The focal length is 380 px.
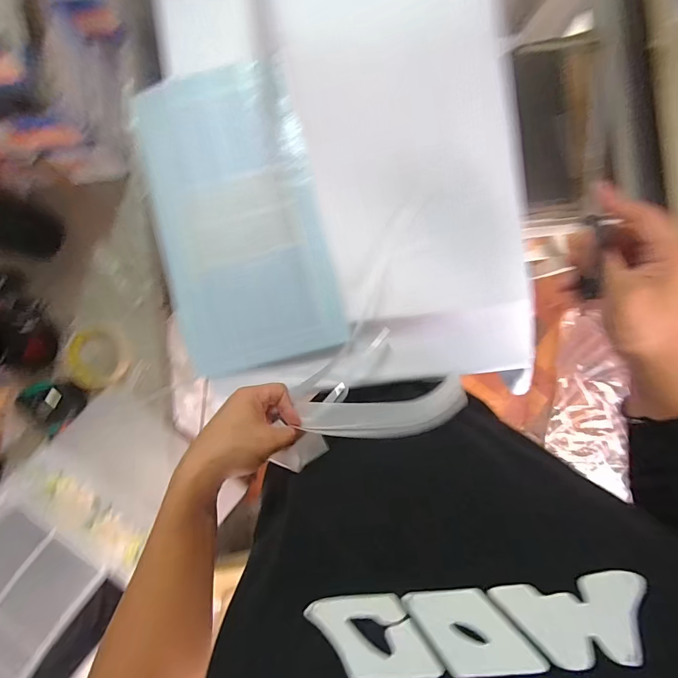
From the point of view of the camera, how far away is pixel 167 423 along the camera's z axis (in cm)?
61.7

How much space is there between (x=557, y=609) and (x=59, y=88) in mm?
692

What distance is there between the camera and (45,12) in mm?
457

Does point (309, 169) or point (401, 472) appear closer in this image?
point (309, 169)

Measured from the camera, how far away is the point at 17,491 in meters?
0.534

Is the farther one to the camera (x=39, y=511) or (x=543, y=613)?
(x=39, y=511)

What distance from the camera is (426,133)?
1.550ft

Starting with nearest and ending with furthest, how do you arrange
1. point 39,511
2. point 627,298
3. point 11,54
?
point 627,298 < point 11,54 < point 39,511

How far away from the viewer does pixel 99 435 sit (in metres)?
0.589

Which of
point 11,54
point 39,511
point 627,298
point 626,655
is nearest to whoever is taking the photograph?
point 626,655

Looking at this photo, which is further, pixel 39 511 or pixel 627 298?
pixel 39 511

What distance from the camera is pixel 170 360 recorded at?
0.622 meters

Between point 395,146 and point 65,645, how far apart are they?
0.807m

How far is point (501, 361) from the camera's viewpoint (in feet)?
1.583

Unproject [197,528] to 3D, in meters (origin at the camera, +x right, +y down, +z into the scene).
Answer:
(-0.129, 0.172, 0.342)

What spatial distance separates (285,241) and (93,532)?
514 millimetres

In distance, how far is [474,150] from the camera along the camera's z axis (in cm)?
46.6

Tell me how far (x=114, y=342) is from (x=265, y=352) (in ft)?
0.982

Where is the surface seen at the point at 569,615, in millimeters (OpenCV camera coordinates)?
(105, 126, 171)

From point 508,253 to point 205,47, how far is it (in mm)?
451

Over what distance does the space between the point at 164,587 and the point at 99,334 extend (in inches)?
16.39

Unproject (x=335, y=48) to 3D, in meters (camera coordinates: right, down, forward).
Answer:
(-0.004, -0.367, 0.476)

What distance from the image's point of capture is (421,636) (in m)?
0.173
